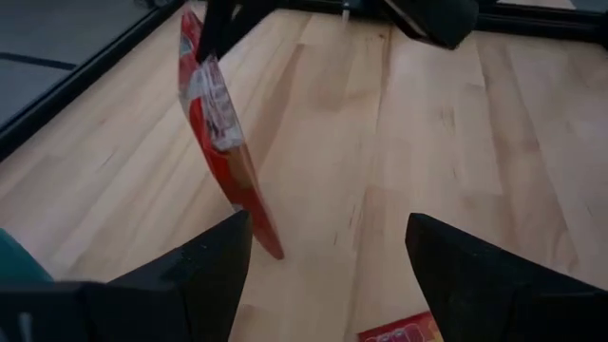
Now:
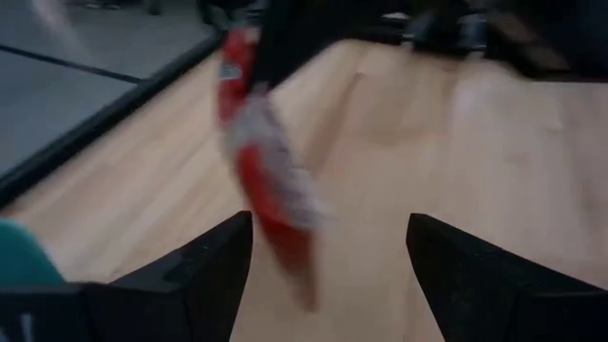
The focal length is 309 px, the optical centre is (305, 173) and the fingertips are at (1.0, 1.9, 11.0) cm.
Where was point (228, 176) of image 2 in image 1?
[182, 158]
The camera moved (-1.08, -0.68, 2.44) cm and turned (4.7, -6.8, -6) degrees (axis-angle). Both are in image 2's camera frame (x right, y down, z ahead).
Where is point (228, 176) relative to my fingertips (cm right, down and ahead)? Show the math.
In image 1: (182, 158)
Lens distortion: small
With the camera's turn undone = (182, 158) rotated by (-4.7, 6.8, 6) degrees = (224, 173)
Disparity in x = 224 − 228 = -4 px, too small to triangulate
Estimated depth ≈ 32.4 cm
Right of the camera = (x − centre x) × depth / focal length = (228 − 305) × 32.4 / 309 = -8.1 cm
Down from the camera = (y − centre y) × depth / focal length = (176 − 173) × 32.4 / 309 = 0.3 cm
From the fingertips = (right, down, depth) − fingertips = (-8.1, 0.3, 32.4) − (1.0, 1.9, 11.0) = (-9.1, -1.6, 21.4) cm
Between the fingers? no
